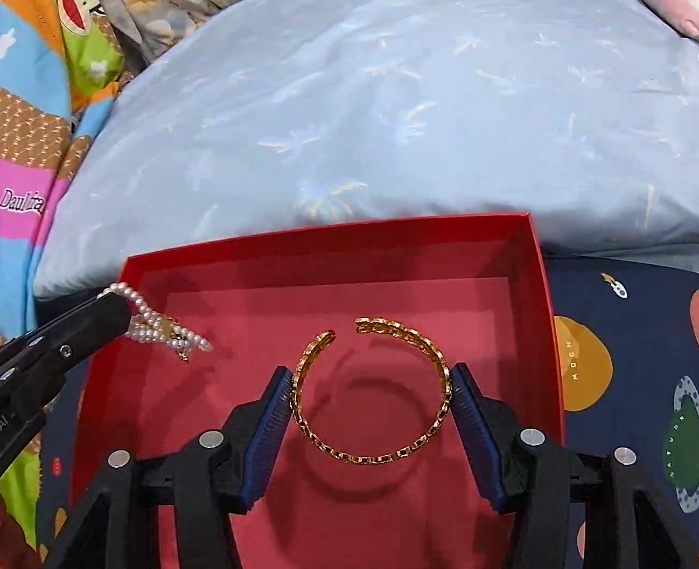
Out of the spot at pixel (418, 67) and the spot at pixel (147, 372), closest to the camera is the spot at pixel (147, 372).
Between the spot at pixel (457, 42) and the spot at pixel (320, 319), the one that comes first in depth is the spot at pixel (320, 319).
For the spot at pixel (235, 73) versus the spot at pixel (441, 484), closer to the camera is the spot at pixel (441, 484).
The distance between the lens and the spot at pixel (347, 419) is 15.0cm.
